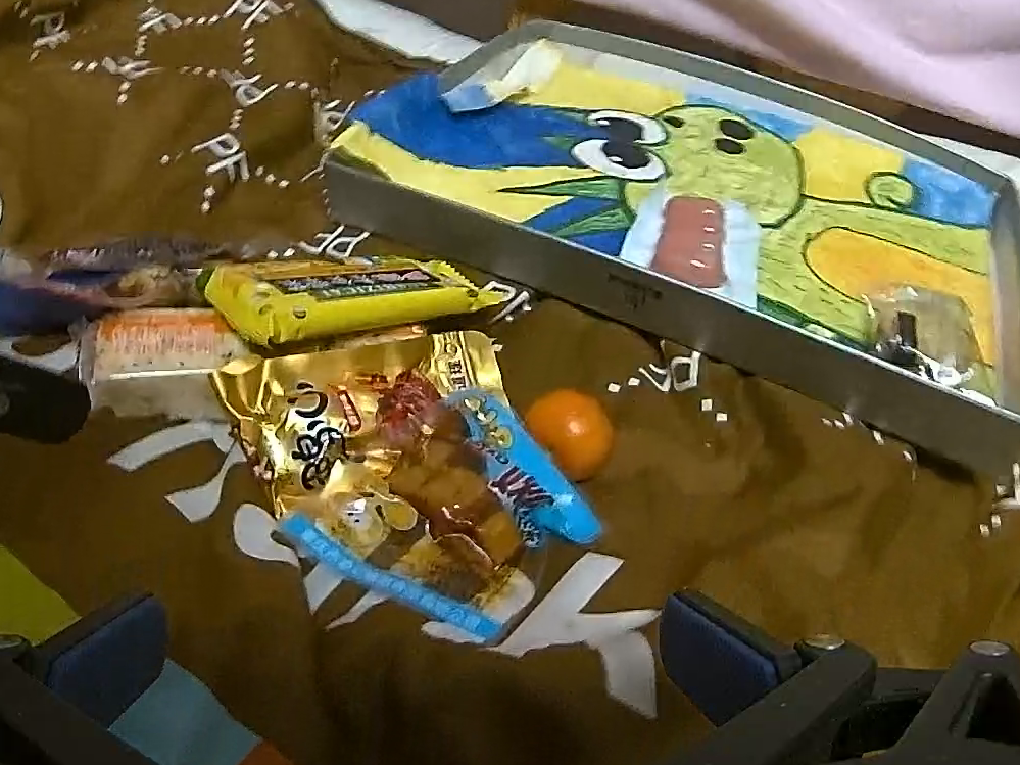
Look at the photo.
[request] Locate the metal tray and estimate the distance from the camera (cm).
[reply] 507,260, 33.4 centimeters
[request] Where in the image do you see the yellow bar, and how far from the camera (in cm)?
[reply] 339,301, 26.1 centimeters
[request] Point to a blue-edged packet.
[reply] 456,516
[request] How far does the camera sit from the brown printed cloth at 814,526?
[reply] 21.3 centimeters
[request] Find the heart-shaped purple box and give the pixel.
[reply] no heart-shaped purple box visible
